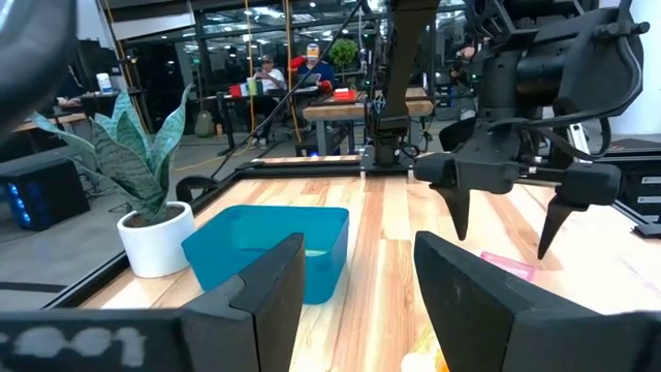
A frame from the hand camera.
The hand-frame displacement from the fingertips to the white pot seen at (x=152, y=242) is 0.248 m to the left, 0.159 m down and 0.289 m forward.
